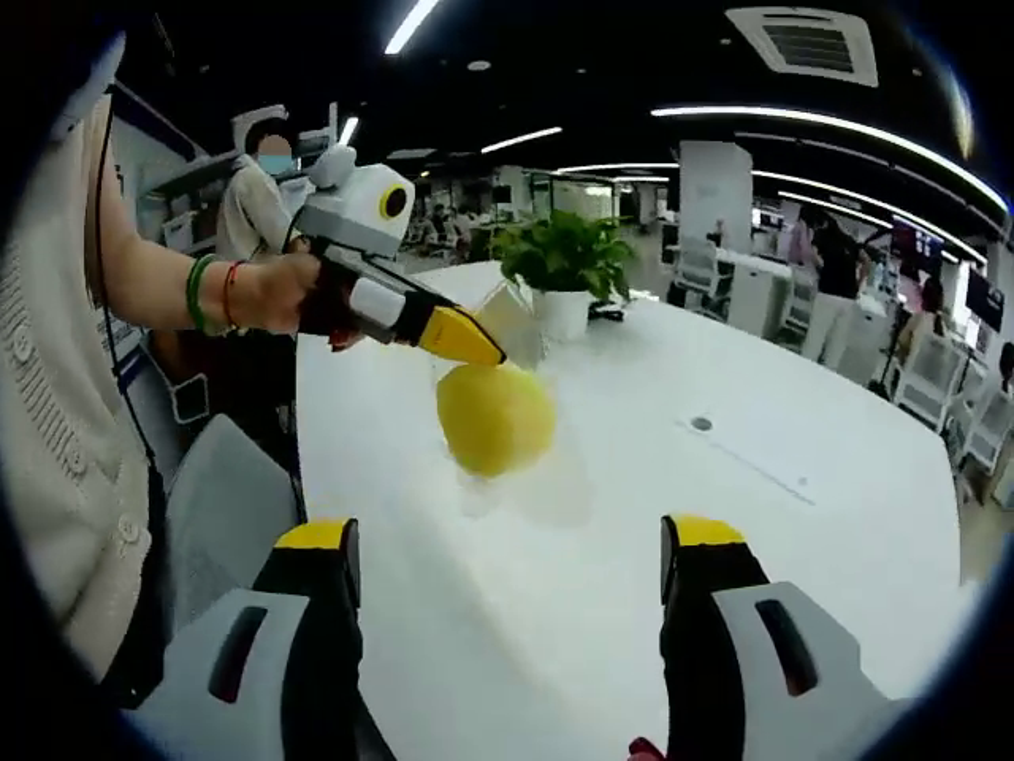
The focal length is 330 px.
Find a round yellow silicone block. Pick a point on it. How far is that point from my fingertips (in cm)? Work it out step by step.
Where the fingertips would meet: pixel (537, 510), depth ~ 12.8 cm
Round yellow silicone block: pixel (495, 411), depth ~ 20.2 cm
Forward = object depth - fingertip depth = 20.2 - 12.8 = 7.4 cm
Right of the fingertips ~ -2.0 cm
Down from the fingertips ~ -3.3 cm
Distance = sqrt(forward**2 + right**2 + down**2) = sqrt(7.4**2 + (-2.0)**2 + (-3.3)**2) = 8.3 cm
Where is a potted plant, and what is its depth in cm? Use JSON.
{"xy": [567, 257], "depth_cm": 71.9}
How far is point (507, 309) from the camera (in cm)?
20.3
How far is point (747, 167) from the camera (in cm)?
361.2
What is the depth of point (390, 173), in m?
0.194
